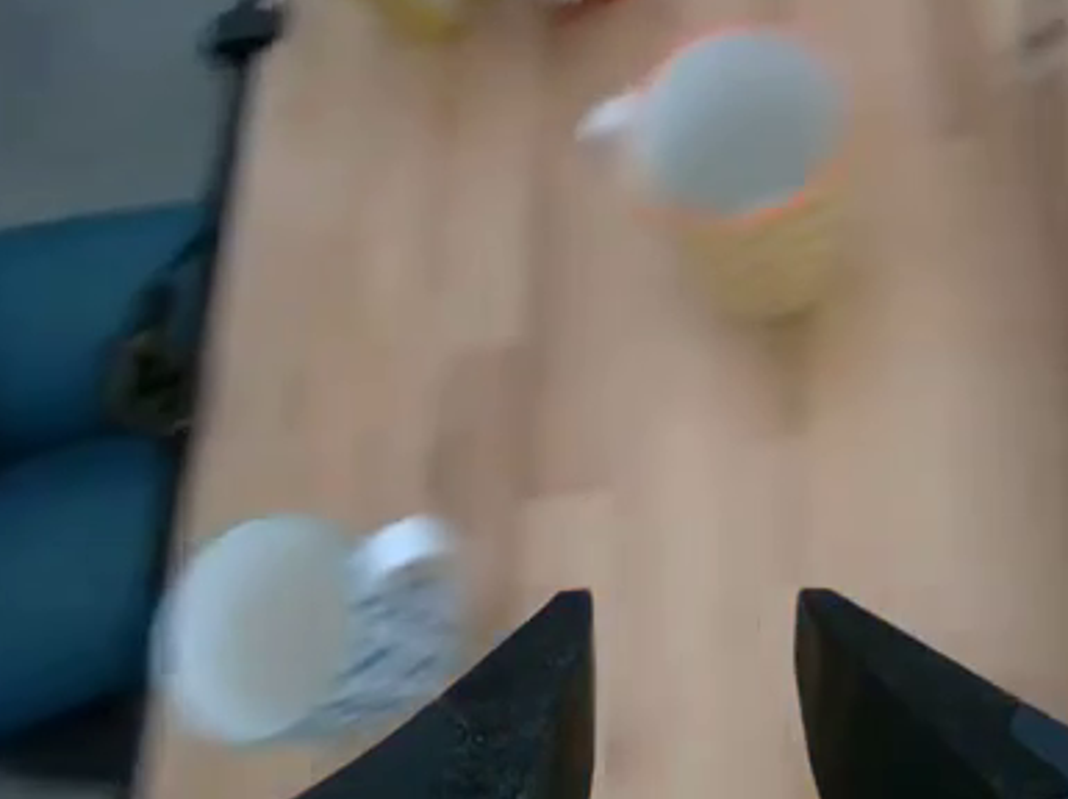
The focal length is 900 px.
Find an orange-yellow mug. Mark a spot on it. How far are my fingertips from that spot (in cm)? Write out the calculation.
Where the fingertips would meet: at (706, 623), depth ≈ 10.9 cm
Orange-yellow mug: at (722, 131), depth ≈ 36.5 cm
Ahead = object depth − fingertip depth = 36.5 − 10.9 = 25.6 cm
Right of the fingertips ≈ 3.1 cm
Down from the fingertips ≈ -15.6 cm
Total distance = √(ahead² + right² + down²) = √(25.6² + 3.1² + (-15.6)²) = 30.1 cm
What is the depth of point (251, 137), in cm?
55.1
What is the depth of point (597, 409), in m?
0.428
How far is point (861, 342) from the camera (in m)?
0.398
